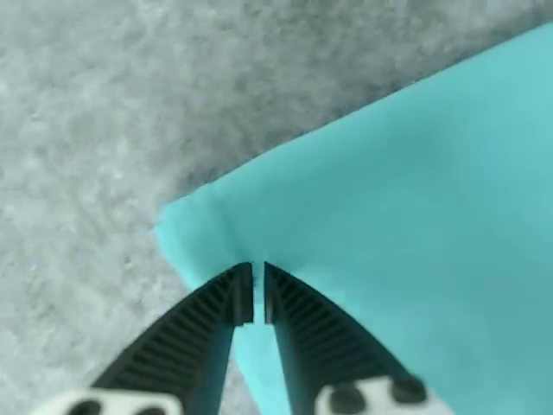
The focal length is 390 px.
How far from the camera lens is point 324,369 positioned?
8.6 cm

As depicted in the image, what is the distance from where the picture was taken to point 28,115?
0.438 ft

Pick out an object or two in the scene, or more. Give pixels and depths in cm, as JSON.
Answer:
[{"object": "cloth", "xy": [415, 217], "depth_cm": 11.7}]

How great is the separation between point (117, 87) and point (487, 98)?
0.114 m

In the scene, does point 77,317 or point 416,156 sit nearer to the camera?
point 416,156

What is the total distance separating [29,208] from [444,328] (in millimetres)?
149

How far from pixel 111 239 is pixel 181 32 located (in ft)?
0.244

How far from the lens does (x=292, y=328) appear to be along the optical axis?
100 mm

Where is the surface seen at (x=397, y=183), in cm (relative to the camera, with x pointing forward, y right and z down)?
(11.6, 3.6, -0.7)

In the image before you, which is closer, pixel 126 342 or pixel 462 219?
pixel 462 219

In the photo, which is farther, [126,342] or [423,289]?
[126,342]

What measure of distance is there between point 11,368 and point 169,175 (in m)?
0.106

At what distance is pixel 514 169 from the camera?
117mm

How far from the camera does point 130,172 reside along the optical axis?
133 millimetres

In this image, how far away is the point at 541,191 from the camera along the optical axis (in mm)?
118

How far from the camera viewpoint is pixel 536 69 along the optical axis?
0.367 ft

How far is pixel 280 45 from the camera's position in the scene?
0.119 m

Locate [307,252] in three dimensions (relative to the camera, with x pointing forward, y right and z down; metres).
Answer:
(0.123, 0.010, 0.014)
